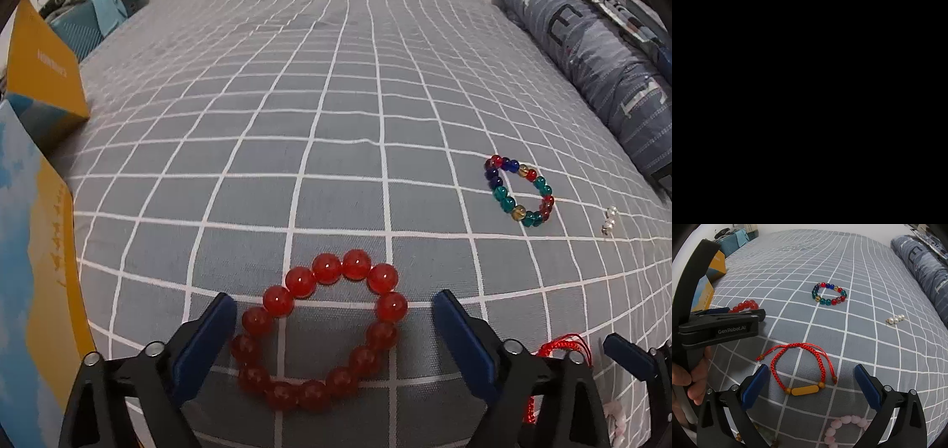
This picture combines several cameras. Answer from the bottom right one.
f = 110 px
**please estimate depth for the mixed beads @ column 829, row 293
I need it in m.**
Somewhere near 0.184 m.

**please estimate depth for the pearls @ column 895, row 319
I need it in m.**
Somewhere near 0.150 m.

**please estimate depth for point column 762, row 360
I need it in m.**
Somewhere near 0.122 m.

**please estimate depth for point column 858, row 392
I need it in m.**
Somewhere near 0.105 m.

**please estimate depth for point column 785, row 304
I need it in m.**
Somewhere near 0.168 m.

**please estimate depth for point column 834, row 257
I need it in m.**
Somewhere near 0.328 m.

